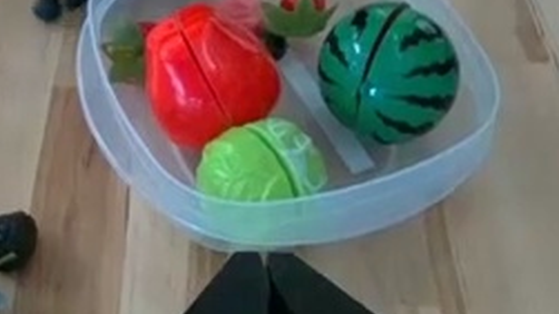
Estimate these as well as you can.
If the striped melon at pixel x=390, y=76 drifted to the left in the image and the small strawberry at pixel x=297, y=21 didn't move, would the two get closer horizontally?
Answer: Yes.
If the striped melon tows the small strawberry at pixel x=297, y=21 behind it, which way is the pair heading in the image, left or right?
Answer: Right.
